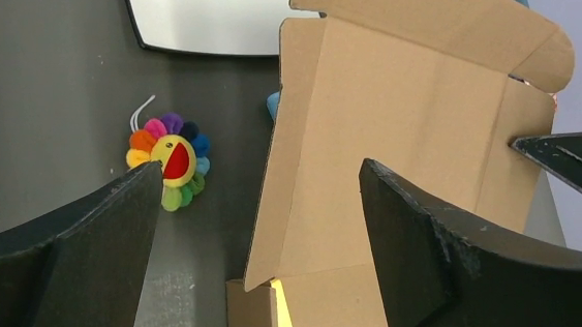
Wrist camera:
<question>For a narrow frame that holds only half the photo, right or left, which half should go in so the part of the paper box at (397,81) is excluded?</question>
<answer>Left.</answer>
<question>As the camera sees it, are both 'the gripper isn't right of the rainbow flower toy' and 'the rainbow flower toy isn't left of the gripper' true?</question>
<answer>No.</answer>
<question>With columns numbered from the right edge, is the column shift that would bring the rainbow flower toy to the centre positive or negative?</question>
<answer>Negative.</answer>
